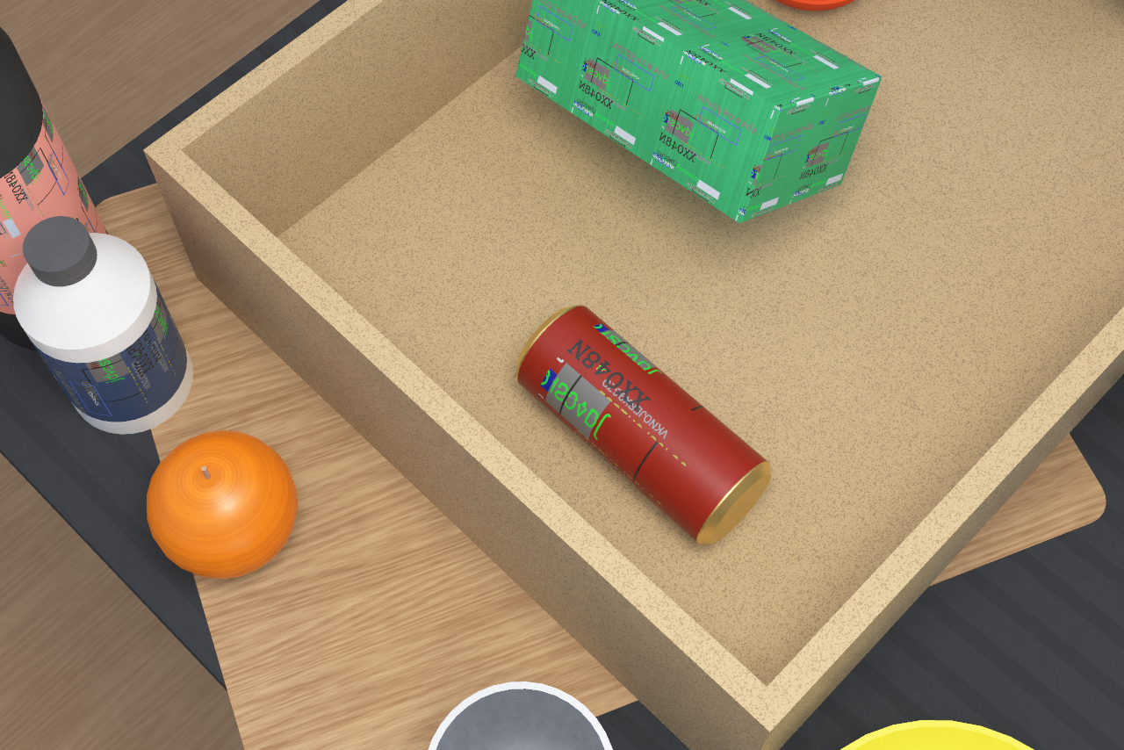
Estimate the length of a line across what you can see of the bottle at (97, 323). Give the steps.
Actual size ≈ 6.4 cm
Opposite edges: (43, 359), (156, 286)
Size in the image = √((156 - 43)² + (359 - 286)²) = 135 px
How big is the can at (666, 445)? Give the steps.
Actual size ≈ 13.8 cm
Opposite edges: (535, 332), (745, 513)
Size in the image = √((745 - 535)² + (513 - 332)²) = 277 px
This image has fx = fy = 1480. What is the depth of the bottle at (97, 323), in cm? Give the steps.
Distance = focal length · actual size / size in the image = 1480 · 6.4 / 135 = 70.2 cm
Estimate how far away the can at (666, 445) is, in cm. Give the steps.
Distance = focal length · actual size / size in the image = 1480 · 13.8 / 277 = 73.7 cm
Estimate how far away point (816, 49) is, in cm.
75.5
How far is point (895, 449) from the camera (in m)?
0.772
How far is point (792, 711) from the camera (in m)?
0.606
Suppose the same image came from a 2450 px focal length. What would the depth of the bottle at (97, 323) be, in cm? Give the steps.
Distance = focal length · actual size / size in the image = 2450 · 6.4 / 135 = 116.1 cm
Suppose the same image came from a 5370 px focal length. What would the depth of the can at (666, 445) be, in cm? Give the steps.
Distance = focal length · actual size / size in the image = 5370 · 13.8 / 277 = 267.5 cm
